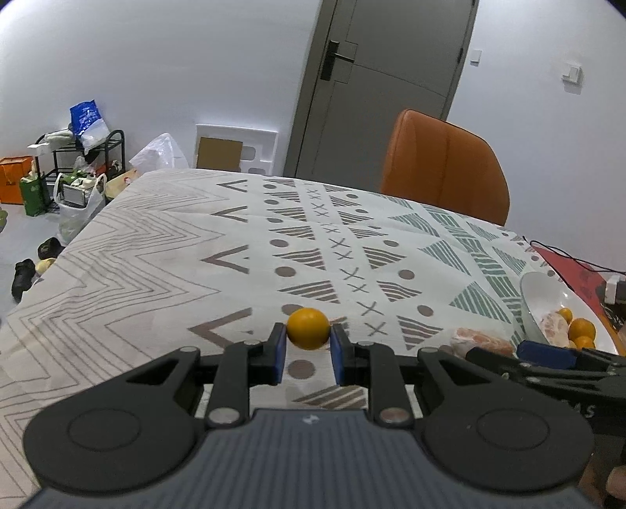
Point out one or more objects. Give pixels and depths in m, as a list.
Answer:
- plate (537, 298): 0.287 m
- small orange (308, 328): 0.143 m

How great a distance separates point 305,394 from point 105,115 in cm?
187.8

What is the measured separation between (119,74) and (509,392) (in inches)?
74.83

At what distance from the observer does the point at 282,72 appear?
1294mm

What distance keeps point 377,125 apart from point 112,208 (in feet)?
5.091

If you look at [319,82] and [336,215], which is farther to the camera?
[319,82]

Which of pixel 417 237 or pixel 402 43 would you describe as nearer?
pixel 417 237

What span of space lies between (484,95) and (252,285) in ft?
5.223

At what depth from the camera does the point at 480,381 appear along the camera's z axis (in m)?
0.071

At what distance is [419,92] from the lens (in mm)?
1398

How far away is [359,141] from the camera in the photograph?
156.0 centimetres

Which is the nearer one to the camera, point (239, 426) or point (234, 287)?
point (239, 426)

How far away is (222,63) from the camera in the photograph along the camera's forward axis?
4.002ft

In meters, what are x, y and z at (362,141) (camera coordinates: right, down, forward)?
(0.299, -0.690, 1.562)

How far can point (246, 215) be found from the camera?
0.322 metres

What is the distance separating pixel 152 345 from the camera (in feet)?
0.535

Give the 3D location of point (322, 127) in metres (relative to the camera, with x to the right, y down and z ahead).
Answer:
(0.069, -0.739, 1.496)

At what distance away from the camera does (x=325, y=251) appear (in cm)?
29.0
